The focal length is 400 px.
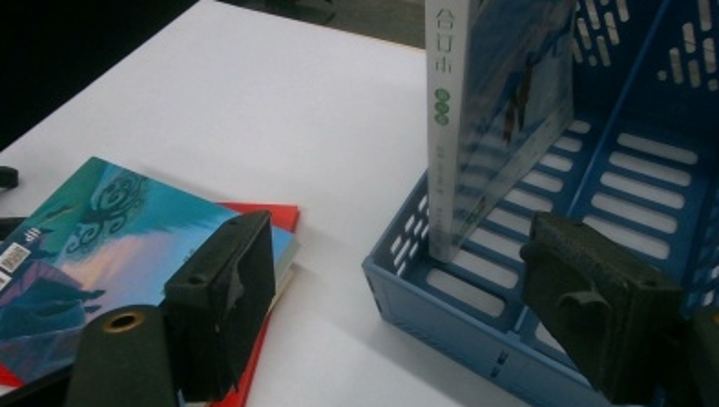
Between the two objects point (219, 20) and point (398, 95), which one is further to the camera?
point (219, 20)

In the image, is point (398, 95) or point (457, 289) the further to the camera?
point (398, 95)

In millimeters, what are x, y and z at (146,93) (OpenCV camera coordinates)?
(-265, -137, 495)

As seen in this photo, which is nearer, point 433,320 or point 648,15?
point 433,320

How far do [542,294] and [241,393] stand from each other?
24.2 cm

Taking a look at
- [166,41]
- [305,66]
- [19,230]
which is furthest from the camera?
[166,41]

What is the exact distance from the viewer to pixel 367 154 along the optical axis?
1.239ft

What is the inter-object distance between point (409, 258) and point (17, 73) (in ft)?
2.306

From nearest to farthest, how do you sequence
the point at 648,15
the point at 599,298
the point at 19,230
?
1. the point at 599,298
2. the point at 648,15
3. the point at 19,230

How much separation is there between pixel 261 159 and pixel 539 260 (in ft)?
1.121

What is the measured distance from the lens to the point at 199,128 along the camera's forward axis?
1.448 ft

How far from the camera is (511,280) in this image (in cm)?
28.7

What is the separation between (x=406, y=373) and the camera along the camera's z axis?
0.868ft

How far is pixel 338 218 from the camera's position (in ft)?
1.126

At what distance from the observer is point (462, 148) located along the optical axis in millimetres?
206

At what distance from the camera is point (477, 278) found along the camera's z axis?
0.288 meters

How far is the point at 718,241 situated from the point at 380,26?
1545 millimetres

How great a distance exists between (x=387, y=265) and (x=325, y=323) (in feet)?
0.268

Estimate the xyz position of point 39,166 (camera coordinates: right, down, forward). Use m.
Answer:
(-0.369, -0.042, 0.457)

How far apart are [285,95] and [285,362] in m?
0.287

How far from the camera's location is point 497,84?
219mm

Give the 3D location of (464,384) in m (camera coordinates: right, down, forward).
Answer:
(0.068, 0.117, 0.254)

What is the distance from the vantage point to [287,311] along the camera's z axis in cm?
30.4
